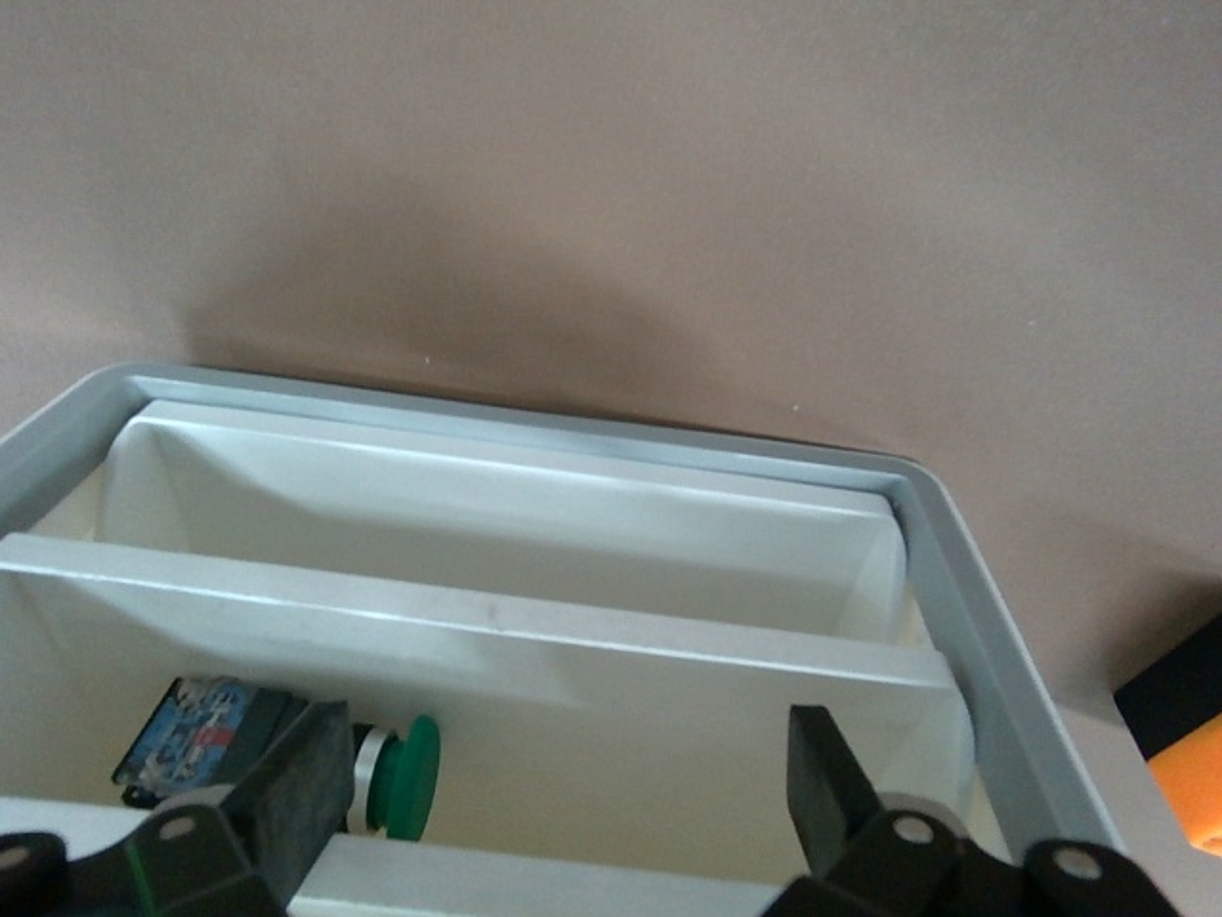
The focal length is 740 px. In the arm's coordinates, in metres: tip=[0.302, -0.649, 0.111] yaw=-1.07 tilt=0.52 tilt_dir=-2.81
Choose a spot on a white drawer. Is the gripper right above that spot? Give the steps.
White drawer: pixel (478, 631)
Going straight down, the gripper lands at: (570, 746)
Offset right in the image ≈ -0.027 m
Offset up in the image ≈ 0.005 m
Image right, in the arm's axes = (cos(yaw), sin(yaw)) = (cos(-1.07), sin(-1.07)) = (0.480, -0.877)
Image up, in the arm's axes = (-sin(yaw), cos(yaw)) = (0.877, 0.480)
Move = offset right · image right + offset up · image up = -0.027 · (0.480, -0.877) + 0.005 · (0.877, 0.480) = (-0.009, 0.026) m
Target = tip + move = (0.302, -0.649) + (-0.009, 0.026) = (0.293, -0.623) m
Distance to move = √((-0.009)² + 0.026²) = 0.028 m
Lined up (within 0.02 m)? 0.028 ≥ 0.02, so no
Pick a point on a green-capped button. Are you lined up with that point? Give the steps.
Green-capped button: pixel (394, 772)
Going straight down, the gripper lands at: (570, 746)
Offset right in the image ≈ -0.051 m
Offset up in the image ≈ -0.036 m
Image right, in the arm's axes = (cos(yaw), sin(yaw)) = (cos(-1.07), sin(-1.07)) = (0.480, -0.877)
Image up, in the arm's axes = (-sin(yaw), cos(yaw)) = (0.877, 0.480)
Move = offset right · image right + offset up · image up = -0.051 · (0.480, -0.877) + (-0.036) · (0.877, 0.480) = (-0.056, 0.027) m
Target = tip + move = (0.302, -0.649) + (-0.056, 0.027) = (0.246, -0.622) m
Distance to move = √((-0.056)² + 0.027²) = 0.062 m
Lined up (within 0.02 m)? 0.062 ≥ 0.02, so no
